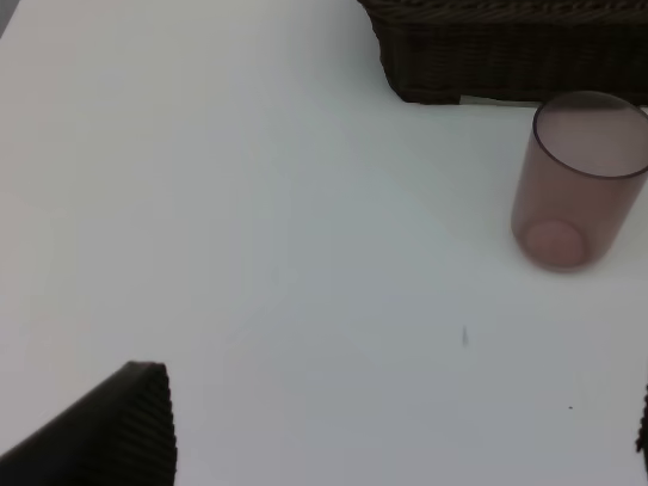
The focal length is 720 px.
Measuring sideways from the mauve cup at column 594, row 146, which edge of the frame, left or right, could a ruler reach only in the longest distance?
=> left
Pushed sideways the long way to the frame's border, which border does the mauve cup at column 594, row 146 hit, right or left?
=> left
